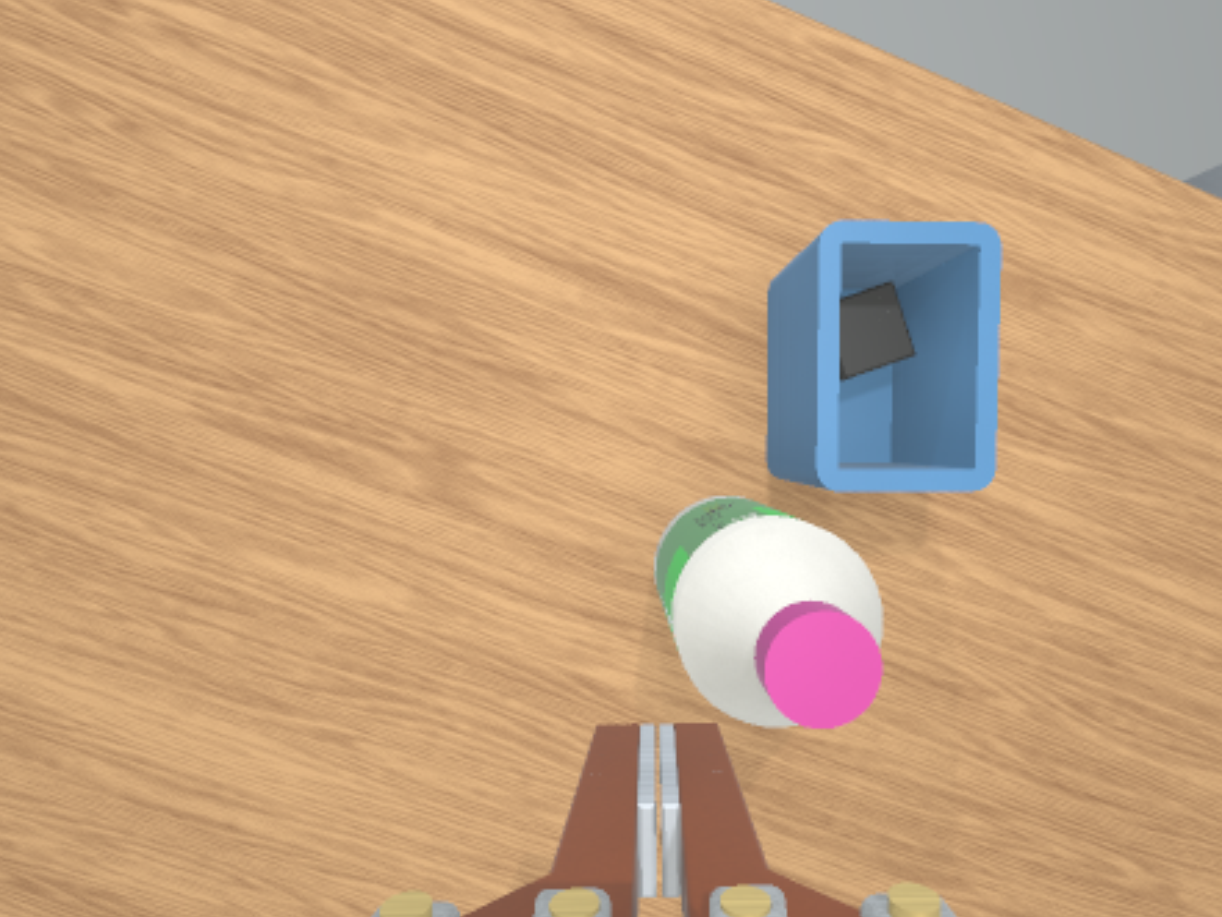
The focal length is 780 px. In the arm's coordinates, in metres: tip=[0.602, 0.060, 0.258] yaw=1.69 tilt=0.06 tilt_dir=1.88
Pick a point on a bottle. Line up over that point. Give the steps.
Bottle: at (749, 594)
Where the gripper would land: (623, 551)
Offset right in the image ≈ 0.033 m
Offset up in the image ≈ 0.005 m, ignoring height (the point only appears below the landing spot because of the viewpoint)
Image right, in the arm's axes = (cos(yaw), sin(yaw)) = (cos(1.69), sin(1.69)) = (-0.119, 0.993)
Image up, in the arm's axes = (-sin(yaw), cos(yaw)) = (-0.993, -0.119)
Move = offset right * image right + offset up * image up = 0.033 * (-0.119, 0.993) + 0.005 * (-0.993, -0.119) = (-0.009, 0.032) m
Target = tip + move = (0.602, 0.060) + (-0.009, 0.032) = (0.593, 0.092) m
Distance to move = sqrt((-0.009)^2 + 0.032^2) = 0.033 m
Already lined up (within 0.02 m)? 0.033 >= 0.02, so no
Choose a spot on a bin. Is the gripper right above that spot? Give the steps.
Bin: at (904, 397)
Where the gripper would land: (623, 551)
Offset right in the image ≈ 0.122 m
Offset up in the image ≈ 0.066 m
Image right, in the arm's axes = (cos(yaw), sin(yaw)) = (cos(1.69), sin(1.69)) = (-0.119, 0.993)
Image up, in the arm's axes = (-sin(yaw), cos(yaw)) = (-0.993, -0.119)
Move = offset right * image right + offset up * image up = 0.122 * (-0.119, 0.993) + 0.066 * (-0.993, -0.119) = (-0.080, 0.113) m
Target = tip + move = (0.602, 0.060) + (-0.080, 0.113) = (0.522, 0.173) m
Distance to move = sqrt((-0.080)^2 + 0.113^2) = 0.138 m
Lined up (within 0.02 m)? 0.138 >= 0.02, so no
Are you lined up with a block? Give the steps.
Block: at (871, 331)
Where the gripper would land: (623, 551)
Offset right in the image ≈ 0.102 m
Offset up in the image ≈ 0.092 m
Image right, in the arm's axes = (cos(yaw), sin(yaw)) = (cos(1.69), sin(1.69)) = (-0.119, 0.993)
Image up, in the arm's axes = (-sin(yaw), cos(yaw)) = (-0.993, -0.119)
Move = offset right * image right + offset up * image up = 0.102 * (-0.119, 0.993) + 0.092 * (-0.993, -0.119) = (-0.103, 0.090) m
Target = tip + move = (0.602, 0.060) + (-0.103, 0.090) = (0.499, 0.150) m
Distance to move = sqrt((-0.103)^2 + 0.090^2) = 0.137 m
Lined up (within 0.02 m)? 0.137 >= 0.02, so no
